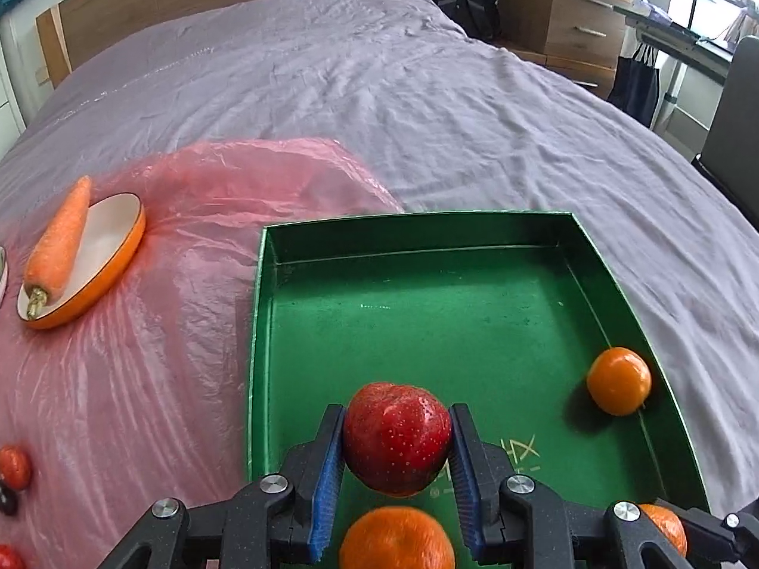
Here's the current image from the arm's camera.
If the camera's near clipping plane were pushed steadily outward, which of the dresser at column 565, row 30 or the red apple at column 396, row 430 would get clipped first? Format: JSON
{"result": "the red apple"}
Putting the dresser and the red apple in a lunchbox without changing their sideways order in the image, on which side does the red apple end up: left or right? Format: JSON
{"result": "left"}
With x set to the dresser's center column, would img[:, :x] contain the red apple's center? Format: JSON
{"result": "yes"}
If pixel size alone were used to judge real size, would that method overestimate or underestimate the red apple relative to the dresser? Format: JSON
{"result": "overestimate"}
